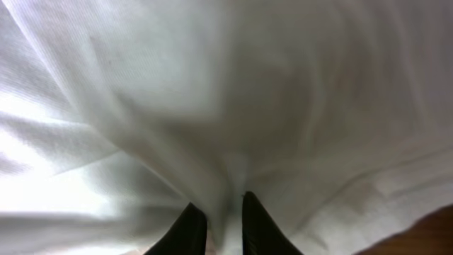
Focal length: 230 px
Looking down the gripper's axis, the fingertips are behind the white cloth at pixel (181, 101) by 1.8cm.
Measured against the claw, the white cloth at pixel (181, 101) lies left.
In the wrist camera image, the vertical offset of the white cloth at pixel (181, 101) from the gripper's pointing line is 4.1cm up.
